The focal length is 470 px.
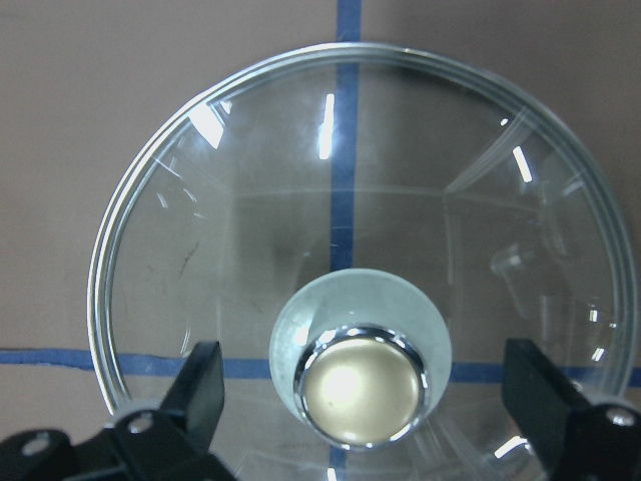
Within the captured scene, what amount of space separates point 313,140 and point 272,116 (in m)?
0.02

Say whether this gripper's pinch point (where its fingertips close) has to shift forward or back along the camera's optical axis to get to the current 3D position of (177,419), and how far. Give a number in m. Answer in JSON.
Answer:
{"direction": "back", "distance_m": 0.051}

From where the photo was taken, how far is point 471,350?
0.692 feet

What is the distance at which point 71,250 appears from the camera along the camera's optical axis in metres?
0.21

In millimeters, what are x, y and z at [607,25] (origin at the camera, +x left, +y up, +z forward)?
(-112, 85, 187)

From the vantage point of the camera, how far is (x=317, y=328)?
0.507 ft

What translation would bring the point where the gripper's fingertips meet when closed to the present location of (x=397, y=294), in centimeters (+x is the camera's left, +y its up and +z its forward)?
(-1.3, 1.9, 0.9)

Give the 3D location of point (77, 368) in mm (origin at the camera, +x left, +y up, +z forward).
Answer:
(120, -62, 223)

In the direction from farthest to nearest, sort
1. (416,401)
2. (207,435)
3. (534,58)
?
(534,58) > (416,401) > (207,435)

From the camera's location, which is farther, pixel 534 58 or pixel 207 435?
pixel 534 58

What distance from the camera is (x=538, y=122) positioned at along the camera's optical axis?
194 millimetres

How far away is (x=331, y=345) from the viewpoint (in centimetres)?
14.6

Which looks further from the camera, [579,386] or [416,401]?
[579,386]

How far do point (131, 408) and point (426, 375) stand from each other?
140 millimetres

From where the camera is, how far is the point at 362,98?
7.69 inches

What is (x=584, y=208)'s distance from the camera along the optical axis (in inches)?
7.82

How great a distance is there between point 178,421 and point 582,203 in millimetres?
178

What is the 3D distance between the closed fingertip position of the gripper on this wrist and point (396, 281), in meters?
0.03

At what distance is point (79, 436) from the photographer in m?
0.23

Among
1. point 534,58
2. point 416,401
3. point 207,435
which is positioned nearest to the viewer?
point 207,435

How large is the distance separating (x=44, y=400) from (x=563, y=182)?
0.851ft

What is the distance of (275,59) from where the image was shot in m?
0.19

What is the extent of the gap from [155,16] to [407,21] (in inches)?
4.09

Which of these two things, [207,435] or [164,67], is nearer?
[207,435]

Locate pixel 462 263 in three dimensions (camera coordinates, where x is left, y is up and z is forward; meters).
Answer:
(-0.058, -0.011, 0.205)

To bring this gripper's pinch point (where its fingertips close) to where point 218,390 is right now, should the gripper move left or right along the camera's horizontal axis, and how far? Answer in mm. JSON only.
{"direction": "left", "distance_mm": 44}
